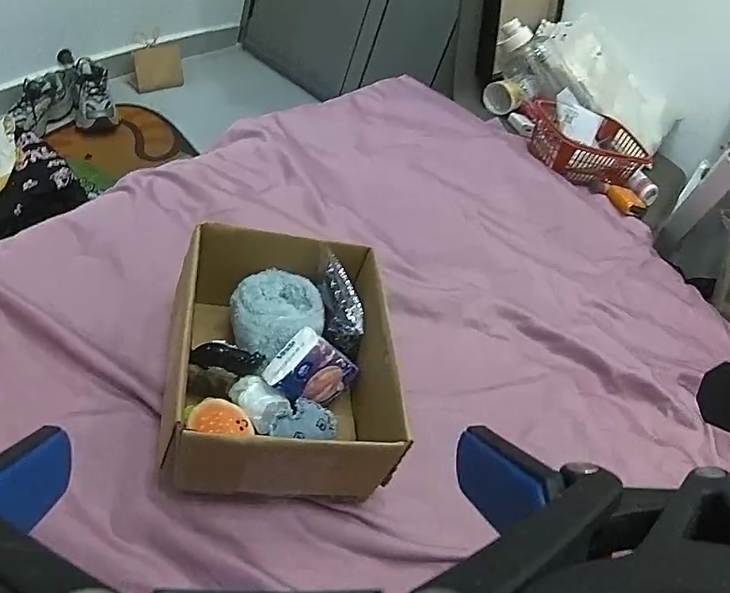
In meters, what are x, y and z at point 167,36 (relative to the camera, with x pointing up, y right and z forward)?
(0.767, -0.557, 1.549)

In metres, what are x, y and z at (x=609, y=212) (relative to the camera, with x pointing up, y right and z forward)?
(0.125, 0.380, 0.851)

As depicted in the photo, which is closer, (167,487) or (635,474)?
(167,487)

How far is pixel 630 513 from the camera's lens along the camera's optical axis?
0.087 m

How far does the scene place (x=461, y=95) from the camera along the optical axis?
0.995 meters

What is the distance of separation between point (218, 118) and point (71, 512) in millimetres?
1305

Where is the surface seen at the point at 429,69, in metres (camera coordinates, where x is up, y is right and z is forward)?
(0.581, 0.179, 1.450)

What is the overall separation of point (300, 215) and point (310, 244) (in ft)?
0.483

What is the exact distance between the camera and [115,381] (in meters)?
0.438

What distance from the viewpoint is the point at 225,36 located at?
1.727 meters

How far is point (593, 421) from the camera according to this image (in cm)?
55.1

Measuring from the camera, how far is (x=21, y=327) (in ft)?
1.438

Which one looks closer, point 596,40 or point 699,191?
point 699,191

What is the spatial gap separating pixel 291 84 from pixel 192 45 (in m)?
0.330

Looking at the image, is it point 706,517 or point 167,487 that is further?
point 167,487

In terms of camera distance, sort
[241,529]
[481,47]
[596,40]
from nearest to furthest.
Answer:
[241,529] < [481,47] < [596,40]

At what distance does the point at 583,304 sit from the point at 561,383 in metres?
0.139

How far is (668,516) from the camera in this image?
0.078 metres

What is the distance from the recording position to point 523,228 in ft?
2.414

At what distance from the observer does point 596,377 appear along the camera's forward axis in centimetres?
59.0

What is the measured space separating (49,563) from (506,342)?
1.831 ft

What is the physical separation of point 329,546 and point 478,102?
2.790 feet

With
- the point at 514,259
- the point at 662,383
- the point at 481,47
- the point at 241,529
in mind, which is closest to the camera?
the point at 241,529
